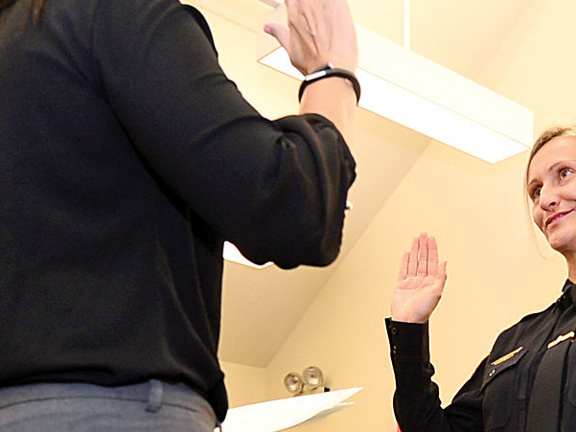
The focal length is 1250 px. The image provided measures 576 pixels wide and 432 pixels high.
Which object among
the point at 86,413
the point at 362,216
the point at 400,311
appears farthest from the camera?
the point at 362,216

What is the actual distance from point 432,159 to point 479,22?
0.85 meters

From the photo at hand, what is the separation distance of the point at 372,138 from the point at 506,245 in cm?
106

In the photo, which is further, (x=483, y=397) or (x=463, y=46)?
(x=463, y=46)

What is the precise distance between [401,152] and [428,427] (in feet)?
17.8

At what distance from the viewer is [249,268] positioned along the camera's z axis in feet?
23.5

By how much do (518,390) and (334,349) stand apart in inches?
226

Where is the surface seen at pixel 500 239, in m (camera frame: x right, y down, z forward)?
(1.12, 0.13, 6.71)

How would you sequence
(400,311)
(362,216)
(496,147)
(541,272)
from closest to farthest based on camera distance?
(400,311), (496,147), (541,272), (362,216)

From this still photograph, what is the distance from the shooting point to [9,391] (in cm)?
91

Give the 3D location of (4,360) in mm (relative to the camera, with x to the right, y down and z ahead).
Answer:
(-210, 107, 907)

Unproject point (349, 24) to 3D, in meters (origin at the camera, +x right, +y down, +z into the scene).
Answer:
(0.06, -0.18, 1.18)

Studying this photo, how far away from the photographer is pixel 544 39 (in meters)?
6.88

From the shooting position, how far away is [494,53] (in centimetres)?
716

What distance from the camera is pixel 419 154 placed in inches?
293

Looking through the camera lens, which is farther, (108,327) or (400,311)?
(400,311)

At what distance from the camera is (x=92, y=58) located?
991 mm

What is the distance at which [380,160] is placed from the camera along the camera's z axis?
24.2 feet

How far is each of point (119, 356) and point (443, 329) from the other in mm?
6204

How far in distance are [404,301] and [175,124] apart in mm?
1116

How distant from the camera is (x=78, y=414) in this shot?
88cm

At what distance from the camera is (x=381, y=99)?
4.92 meters

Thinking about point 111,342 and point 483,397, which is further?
point 483,397
